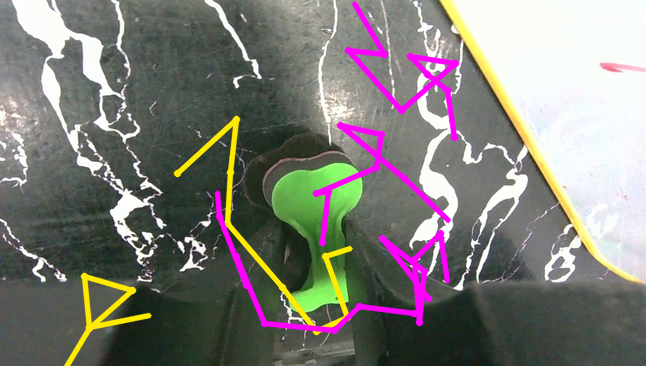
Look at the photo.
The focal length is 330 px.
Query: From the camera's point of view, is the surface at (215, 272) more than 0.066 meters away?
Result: yes
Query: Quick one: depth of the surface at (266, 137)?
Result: 0.130 meters
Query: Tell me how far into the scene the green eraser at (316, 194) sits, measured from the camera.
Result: 0.125 meters
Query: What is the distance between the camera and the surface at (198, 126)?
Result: 0.123 meters
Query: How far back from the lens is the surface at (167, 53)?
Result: 0.109 meters
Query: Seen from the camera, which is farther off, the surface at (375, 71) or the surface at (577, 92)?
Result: the surface at (577, 92)
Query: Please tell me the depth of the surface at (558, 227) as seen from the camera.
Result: 0.196 meters
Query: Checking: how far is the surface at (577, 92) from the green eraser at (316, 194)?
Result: 0.135 meters
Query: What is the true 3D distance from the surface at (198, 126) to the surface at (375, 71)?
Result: 0.071 meters
